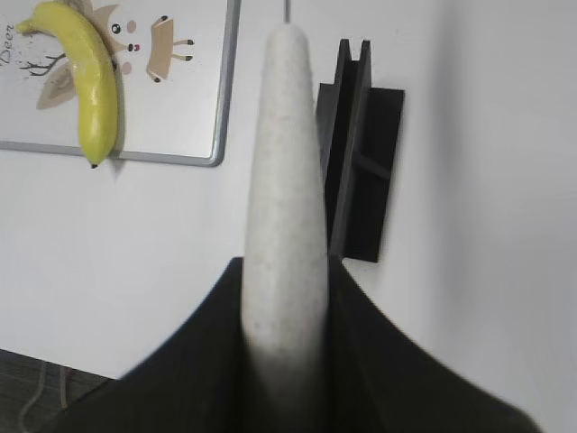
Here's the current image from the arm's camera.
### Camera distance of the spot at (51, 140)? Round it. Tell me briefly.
The spot at (51, 140) appears at a camera distance of 47cm.

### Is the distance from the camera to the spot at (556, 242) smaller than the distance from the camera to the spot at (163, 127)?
yep

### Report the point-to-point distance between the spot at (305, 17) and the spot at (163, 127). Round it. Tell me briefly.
The actual distance between the spot at (305, 17) and the spot at (163, 127) is close to 17cm.

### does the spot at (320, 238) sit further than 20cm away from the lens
nope

